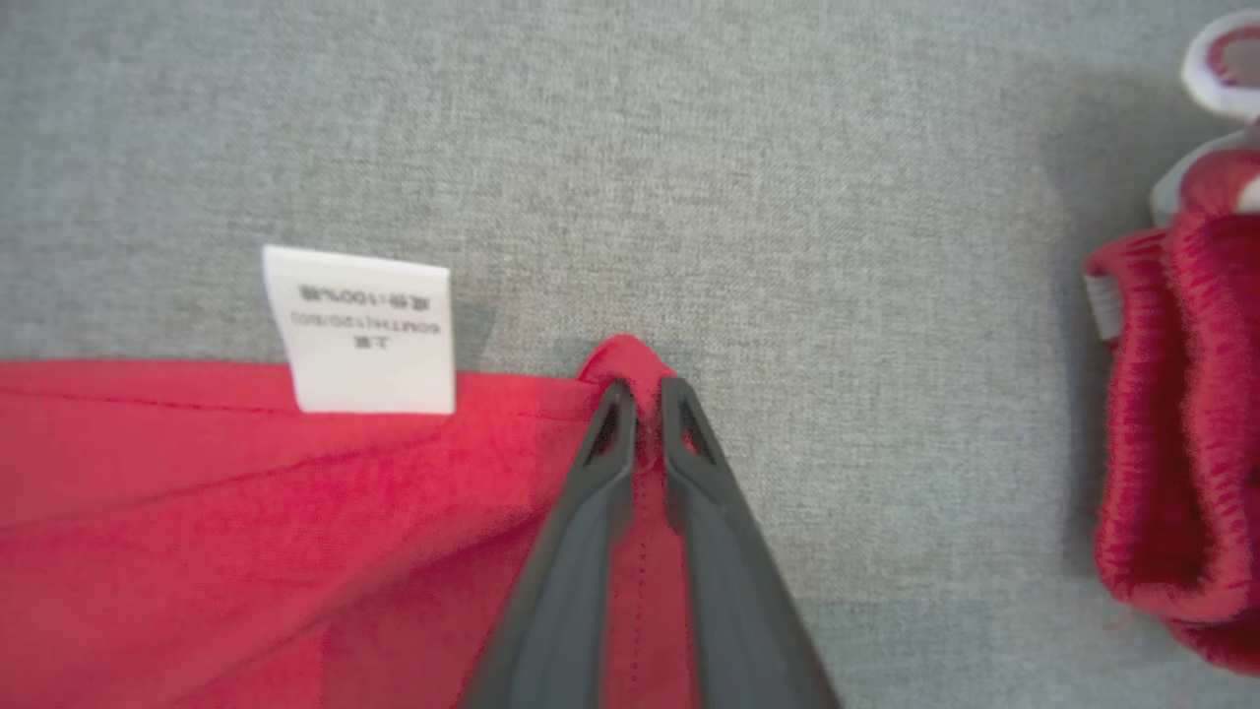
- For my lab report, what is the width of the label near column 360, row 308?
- It's about 1.0 inches across.
